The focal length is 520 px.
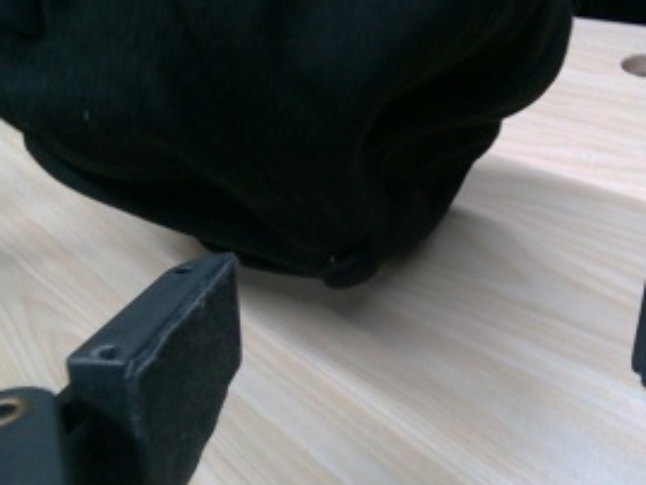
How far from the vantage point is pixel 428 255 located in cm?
28.1

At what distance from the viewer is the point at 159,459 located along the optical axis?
7.1cm

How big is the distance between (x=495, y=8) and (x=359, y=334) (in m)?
0.16

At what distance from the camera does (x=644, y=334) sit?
8.8 centimetres

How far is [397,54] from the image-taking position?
139 mm

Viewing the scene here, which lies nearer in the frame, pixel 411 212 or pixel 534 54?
pixel 534 54

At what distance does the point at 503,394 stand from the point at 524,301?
0.175 ft

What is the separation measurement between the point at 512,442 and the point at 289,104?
0.488 ft

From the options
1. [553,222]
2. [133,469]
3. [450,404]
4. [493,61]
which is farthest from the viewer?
[553,222]

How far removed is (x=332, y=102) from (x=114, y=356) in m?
0.10

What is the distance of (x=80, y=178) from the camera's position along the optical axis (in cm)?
20.0

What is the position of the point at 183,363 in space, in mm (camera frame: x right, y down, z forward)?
(-20, 17, 77)

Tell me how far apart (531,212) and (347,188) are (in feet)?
0.55

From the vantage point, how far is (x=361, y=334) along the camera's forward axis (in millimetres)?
251

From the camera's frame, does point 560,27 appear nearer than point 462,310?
Yes

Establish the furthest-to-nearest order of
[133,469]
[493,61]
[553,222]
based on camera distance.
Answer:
[553,222]
[493,61]
[133,469]

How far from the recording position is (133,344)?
69mm

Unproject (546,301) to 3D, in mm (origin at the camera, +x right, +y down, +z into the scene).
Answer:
(107, 28, 239)

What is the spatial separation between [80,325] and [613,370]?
0.27 m

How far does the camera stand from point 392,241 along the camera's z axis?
0.725ft

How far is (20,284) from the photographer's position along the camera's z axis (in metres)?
0.34

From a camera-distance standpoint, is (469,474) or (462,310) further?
(462,310)

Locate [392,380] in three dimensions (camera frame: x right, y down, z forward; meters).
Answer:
(0.031, 0.061, 0.227)
